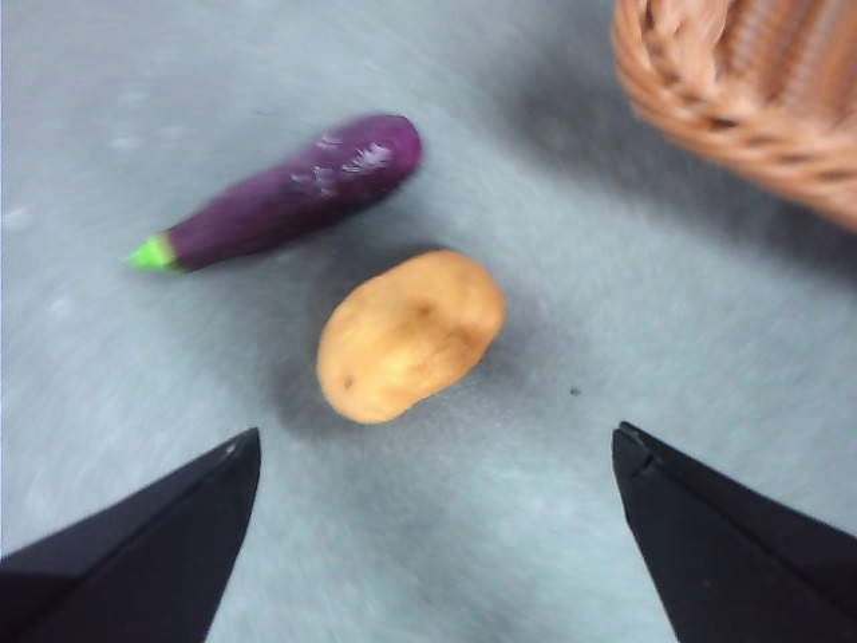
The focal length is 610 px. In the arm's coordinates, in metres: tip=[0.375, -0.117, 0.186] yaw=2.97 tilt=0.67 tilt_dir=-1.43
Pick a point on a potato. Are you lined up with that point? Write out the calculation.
Potato: at (415, 327)
Spot straight below the gripper: (523, 472)
Error right in the picture ≈ -0.038 m
Error up in the picture ≈ 0.059 m
Picture right, in the arm's axes = (cos(yaw), sin(yaw)) = (cos(2.97), sin(2.97)) = (-0.985, 0.171)
Picture up, in the arm's axes = (-sin(yaw), cos(yaw)) = (-0.171, -0.985)
Move = error right × picture right + error up × picture up = -0.038 × (-0.985, 0.171) + 0.059 × (-0.171, -0.985) = (0.027, -0.065) m
Goal = tip + move = (0.375, -0.117) + (0.027, -0.065) = (0.402, -0.182) m
Distance to move = √(0.027² + (-0.065)²) = 0.070 m
Lined up (within 0.02 m)? 0.070 ≥ 0.02, so no
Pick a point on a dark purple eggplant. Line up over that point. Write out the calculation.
Dark purple eggplant: at (352, 166)
Spot straight below the gripper: (523, 472)
Error right in the picture ≈ -0.075 m
Error up in the picture ≈ 0.149 m
Picture right, in the arm's axes = (cos(yaw), sin(yaw)) = (cos(2.97), sin(2.97)) = (-0.985, 0.171)
Picture up, in the arm's axes = (-sin(yaw), cos(yaw)) = (-0.171, -0.985)
Move = error right × picture right + error up × picture up = -0.075 × (-0.985, 0.171) + 0.149 × (-0.171, -0.985) = (0.048, -0.160) m
Goal = tip + move = (0.375, -0.117) + (0.048, -0.160) = (0.423, -0.277) m
Distance to move = √(0.048² + (-0.160)²) = 0.167 m
Lined up to begin with (within 0.02 m)? 0.167 ≥ 0.02, so no
